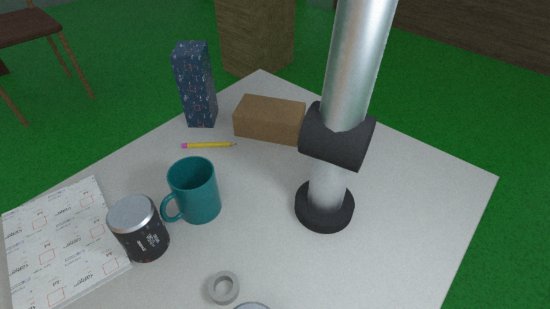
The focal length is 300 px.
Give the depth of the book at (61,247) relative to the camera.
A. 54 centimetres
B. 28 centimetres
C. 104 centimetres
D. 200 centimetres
A
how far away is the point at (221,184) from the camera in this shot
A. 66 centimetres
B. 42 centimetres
A
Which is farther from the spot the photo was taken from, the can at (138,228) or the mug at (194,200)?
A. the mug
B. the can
A
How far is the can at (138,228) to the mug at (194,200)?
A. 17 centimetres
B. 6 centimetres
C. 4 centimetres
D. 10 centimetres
D
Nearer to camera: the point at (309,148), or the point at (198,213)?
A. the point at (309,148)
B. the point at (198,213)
A
